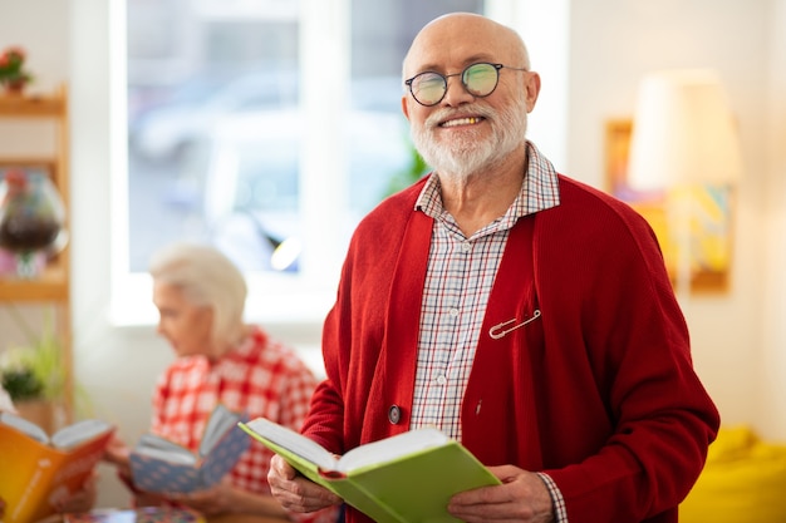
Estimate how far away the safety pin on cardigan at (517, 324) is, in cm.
150.8
